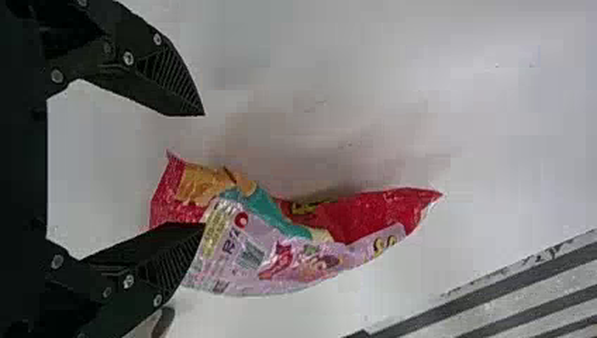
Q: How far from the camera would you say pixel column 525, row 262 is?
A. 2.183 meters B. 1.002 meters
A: A
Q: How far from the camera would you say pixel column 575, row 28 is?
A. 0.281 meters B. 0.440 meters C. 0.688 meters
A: A
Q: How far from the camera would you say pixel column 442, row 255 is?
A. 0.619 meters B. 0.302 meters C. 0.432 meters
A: C
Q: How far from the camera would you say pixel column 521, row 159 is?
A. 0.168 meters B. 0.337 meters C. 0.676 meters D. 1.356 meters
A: B
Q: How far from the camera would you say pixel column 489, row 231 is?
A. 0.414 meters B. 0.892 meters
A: A
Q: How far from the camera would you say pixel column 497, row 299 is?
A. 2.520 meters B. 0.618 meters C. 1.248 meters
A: A
